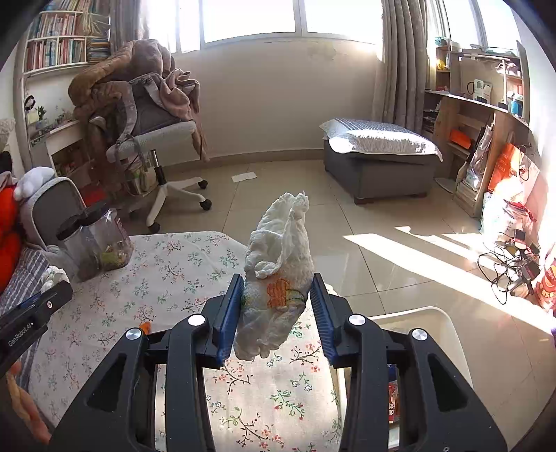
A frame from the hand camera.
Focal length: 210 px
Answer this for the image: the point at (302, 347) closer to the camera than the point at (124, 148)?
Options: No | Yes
Yes
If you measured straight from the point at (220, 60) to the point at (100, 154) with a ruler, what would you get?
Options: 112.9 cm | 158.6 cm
112.9 cm
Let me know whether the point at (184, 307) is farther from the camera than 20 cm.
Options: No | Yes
Yes
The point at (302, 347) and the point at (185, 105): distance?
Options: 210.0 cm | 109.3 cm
109.3 cm
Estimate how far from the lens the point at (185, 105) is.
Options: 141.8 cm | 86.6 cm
86.6 cm
